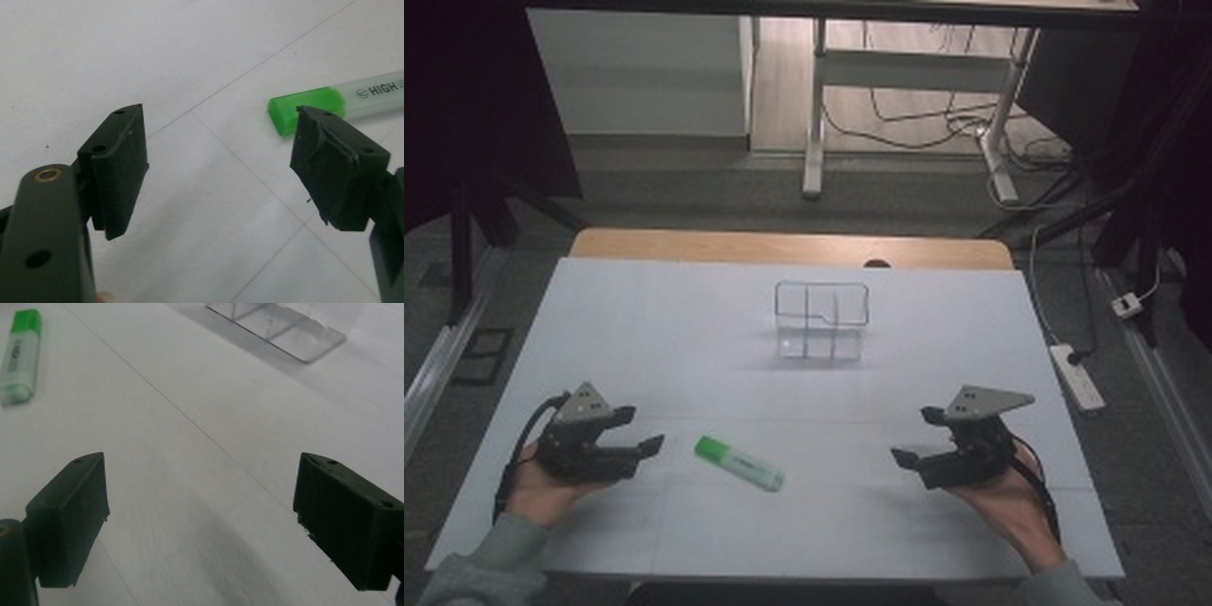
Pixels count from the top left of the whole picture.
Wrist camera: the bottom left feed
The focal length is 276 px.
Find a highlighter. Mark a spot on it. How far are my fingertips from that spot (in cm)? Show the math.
Where the fingertips would meet: pixel (198, 470), depth ≈ 11.2 cm
Highlighter: pixel (20, 356), depth ≈ 22.1 cm
Forward = object depth − fingertip depth = 22.1 − 11.2 = 10.9 cm
Right of the fingertips ≈ -13.5 cm
Down from the fingertips ≈ -8.6 cm
Distance = √(forward² + right² + down²) = √(10.9² + (-13.5)² + (-8.6)²) = 19.4 cm
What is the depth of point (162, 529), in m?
0.155
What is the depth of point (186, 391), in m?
0.213
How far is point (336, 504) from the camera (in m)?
0.079
